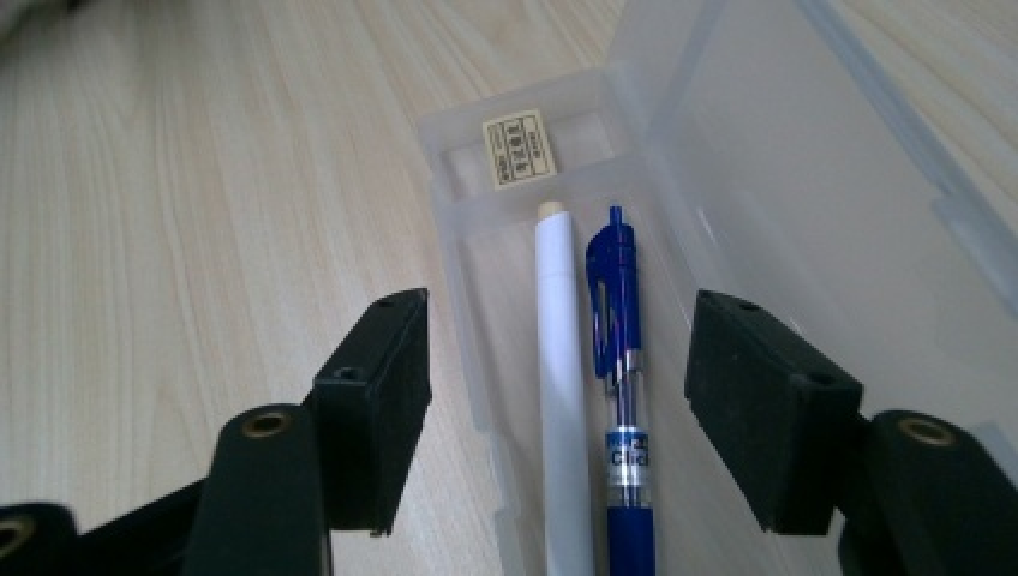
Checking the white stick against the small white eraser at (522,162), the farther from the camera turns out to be the small white eraser.
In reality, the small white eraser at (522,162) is 22 mm wide.
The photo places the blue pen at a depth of 167 mm.
